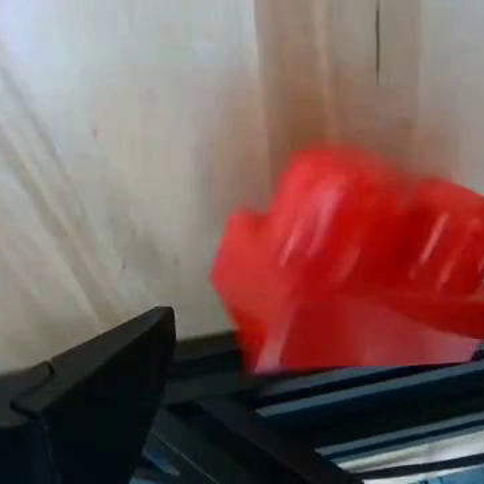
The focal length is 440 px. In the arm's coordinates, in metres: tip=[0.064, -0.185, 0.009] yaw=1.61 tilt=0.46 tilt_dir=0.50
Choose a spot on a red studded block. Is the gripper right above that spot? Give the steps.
Red studded block: pixel (359, 260)
Spot straight below the gripper: (333, 322)
Error right in the image ≈ 0.001 m
Error up in the image ≈ 0.028 m
Image right, in the arm's axes = (cos(yaw), sin(yaw)) = (cos(1.61), sin(1.61)) = (-0.039, 0.999)
Image up, in the arm's axes = (-sin(yaw), cos(yaw)) = (-0.999, -0.039)
Move = error right × image right + error up × image up = 0.001 × (-0.039, 0.999) + 0.028 × (-0.999, -0.039) = (-0.028, 0.000) m
Goal = tip + move = (0.064, -0.185) + (-0.028, 0.000) = (0.036, -0.185) m
Distance to move = √((-0.028)² + 0.000²) = 0.028 m
Lined up (within 0.02 m)? 0.028 ≥ 0.02, so no
